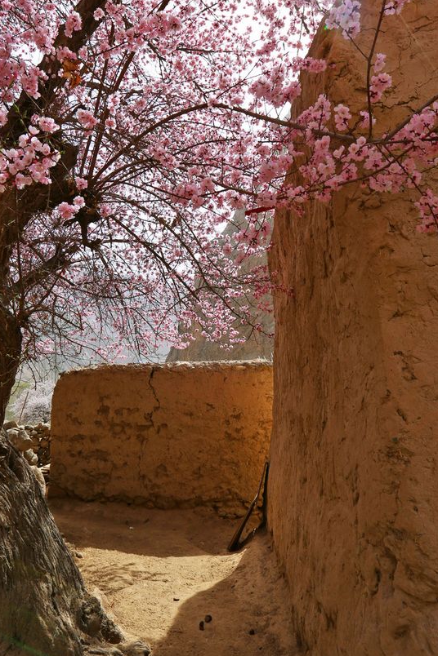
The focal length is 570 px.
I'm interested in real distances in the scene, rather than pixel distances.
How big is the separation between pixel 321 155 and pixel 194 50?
2.43 metres

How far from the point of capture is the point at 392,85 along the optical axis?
2237 mm

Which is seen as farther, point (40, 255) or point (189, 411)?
point (189, 411)

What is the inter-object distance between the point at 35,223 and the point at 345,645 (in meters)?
4.32

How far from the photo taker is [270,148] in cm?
250

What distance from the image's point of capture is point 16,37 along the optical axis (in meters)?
2.74

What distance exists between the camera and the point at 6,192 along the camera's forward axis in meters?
2.83

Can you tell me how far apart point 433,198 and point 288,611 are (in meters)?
2.21

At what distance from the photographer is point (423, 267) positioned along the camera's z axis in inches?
78.6

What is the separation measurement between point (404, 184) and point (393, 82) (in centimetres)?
48

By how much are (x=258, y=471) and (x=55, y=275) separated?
11.0 ft

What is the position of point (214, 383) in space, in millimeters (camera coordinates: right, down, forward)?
(-47, 546, 5653)

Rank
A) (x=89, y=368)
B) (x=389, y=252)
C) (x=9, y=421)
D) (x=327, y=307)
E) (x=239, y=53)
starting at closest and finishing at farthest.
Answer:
(x=389, y=252) → (x=327, y=307) → (x=239, y=53) → (x=89, y=368) → (x=9, y=421)

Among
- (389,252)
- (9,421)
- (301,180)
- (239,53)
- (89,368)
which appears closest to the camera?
(389,252)

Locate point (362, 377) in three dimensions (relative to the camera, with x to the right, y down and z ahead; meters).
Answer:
(0.50, 0.17, 2.04)

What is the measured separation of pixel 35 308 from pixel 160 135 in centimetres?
253

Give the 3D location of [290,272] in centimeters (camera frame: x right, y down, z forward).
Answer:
(41, -32, 328)

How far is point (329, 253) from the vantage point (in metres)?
2.41

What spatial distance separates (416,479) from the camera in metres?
1.77

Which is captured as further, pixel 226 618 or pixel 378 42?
pixel 226 618

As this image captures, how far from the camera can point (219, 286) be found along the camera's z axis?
3336 millimetres

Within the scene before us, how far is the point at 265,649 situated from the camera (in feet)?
9.66

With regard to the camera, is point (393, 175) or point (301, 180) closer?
point (393, 175)
